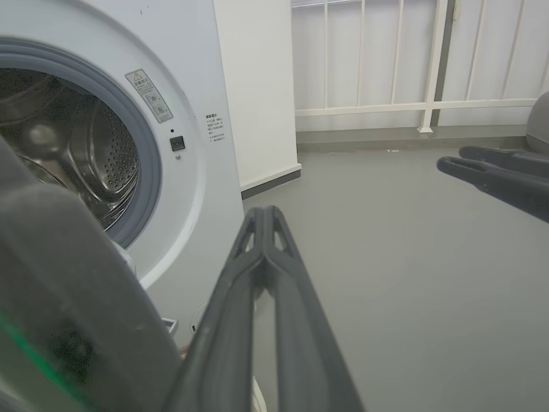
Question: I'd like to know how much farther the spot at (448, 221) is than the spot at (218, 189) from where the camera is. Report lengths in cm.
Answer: 51.4cm

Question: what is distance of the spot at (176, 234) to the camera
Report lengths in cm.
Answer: 51.7cm

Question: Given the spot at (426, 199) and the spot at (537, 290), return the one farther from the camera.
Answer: the spot at (426, 199)

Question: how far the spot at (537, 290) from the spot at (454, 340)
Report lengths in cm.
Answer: 31.3cm

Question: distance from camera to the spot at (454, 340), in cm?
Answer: 63.5cm

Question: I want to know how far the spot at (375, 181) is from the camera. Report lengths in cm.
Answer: 136.8cm

